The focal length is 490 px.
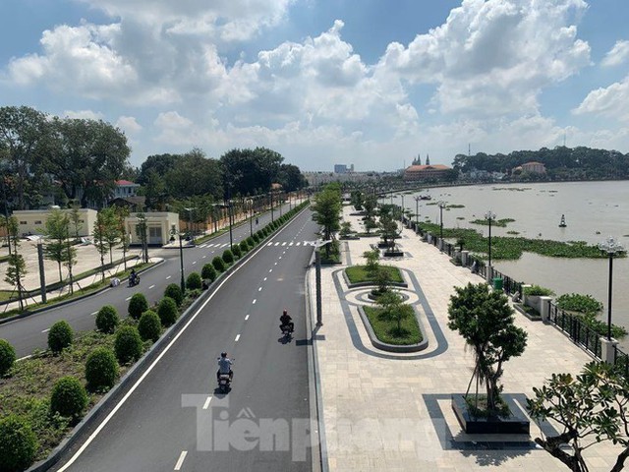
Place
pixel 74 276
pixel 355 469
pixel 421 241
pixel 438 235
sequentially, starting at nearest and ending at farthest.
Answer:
pixel 355 469, pixel 74 276, pixel 421 241, pixel 438 235

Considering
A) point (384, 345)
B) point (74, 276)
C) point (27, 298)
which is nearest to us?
point (384, 345)

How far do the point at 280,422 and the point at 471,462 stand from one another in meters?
5.26

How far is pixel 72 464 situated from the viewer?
12.2m

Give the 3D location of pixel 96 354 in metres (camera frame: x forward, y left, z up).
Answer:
(16.08, 7.17, -3.90)

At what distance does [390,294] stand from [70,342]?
14.3m

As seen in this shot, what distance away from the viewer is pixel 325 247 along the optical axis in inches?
1806

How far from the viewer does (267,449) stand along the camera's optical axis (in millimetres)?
12633

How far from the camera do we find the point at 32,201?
79.6 metres

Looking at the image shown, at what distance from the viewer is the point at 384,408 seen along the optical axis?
47.6ft

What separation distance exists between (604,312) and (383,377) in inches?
677

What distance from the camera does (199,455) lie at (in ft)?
40.6

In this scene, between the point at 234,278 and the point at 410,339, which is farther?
the point at 234,278

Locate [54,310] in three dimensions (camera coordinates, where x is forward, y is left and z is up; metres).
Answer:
(28.72, 15.29, -4.36)

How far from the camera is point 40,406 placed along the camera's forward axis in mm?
14211

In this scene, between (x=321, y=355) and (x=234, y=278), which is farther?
(x=234, y=278)

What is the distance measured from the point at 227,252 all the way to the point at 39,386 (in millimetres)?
23373

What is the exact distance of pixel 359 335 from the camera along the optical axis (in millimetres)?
21500

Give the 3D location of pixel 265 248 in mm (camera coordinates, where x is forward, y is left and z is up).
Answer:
(51500, 5132, -1296)

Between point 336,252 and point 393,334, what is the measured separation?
23.8 meters

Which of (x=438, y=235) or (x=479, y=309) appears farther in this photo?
(x=438, y=235)

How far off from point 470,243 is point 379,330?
39444mm

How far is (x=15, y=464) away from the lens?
11.5 m
